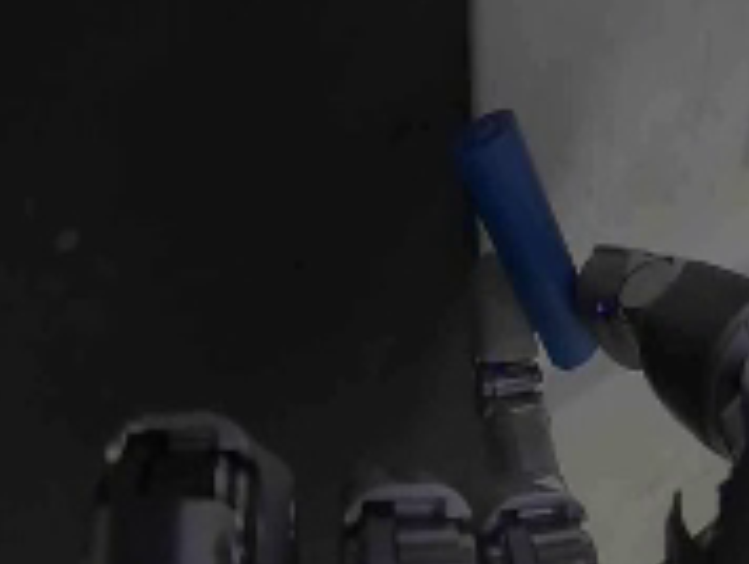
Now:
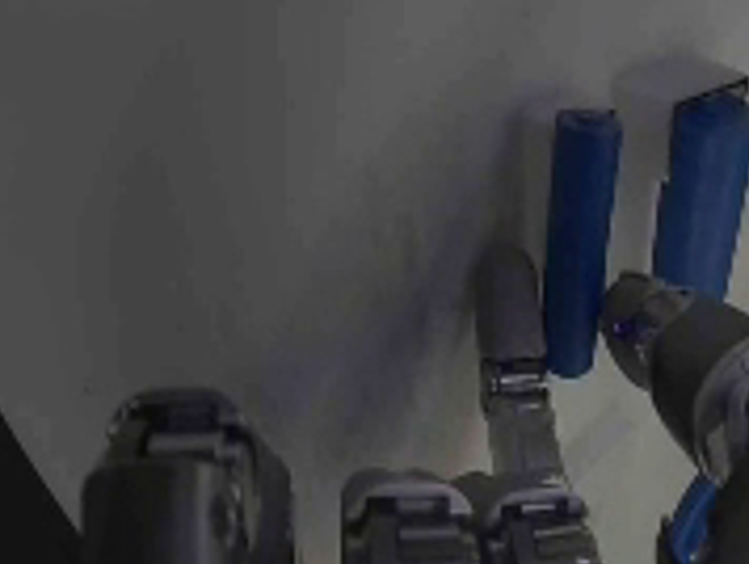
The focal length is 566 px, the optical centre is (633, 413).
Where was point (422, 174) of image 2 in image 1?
[718, 8]
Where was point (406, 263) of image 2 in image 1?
[695, 64]
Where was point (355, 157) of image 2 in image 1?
out of view
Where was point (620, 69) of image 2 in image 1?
out of view
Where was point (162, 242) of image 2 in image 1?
out of view
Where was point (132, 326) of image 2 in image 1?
[542, 20]
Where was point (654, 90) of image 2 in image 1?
out of view
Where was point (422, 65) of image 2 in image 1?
out of view
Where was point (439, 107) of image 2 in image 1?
out of view
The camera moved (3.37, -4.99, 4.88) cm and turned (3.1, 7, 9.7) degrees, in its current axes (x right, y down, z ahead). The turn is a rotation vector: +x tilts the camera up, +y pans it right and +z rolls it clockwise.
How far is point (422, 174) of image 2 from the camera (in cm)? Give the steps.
In image 1: (718, 8)
Lens distortion: too large to triangulate
Depth ≈ 10.7 cm
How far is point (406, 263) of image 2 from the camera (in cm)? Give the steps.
In image 1: (695, 64)
Lens distortion: too large to triangulate
Depth ≈ 11.3 cm
